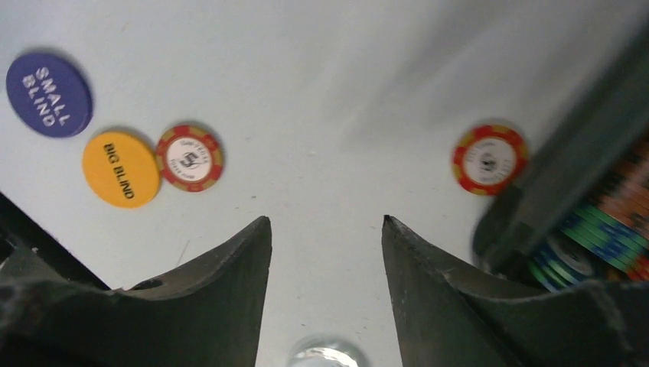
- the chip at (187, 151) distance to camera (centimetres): 19
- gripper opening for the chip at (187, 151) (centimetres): 4
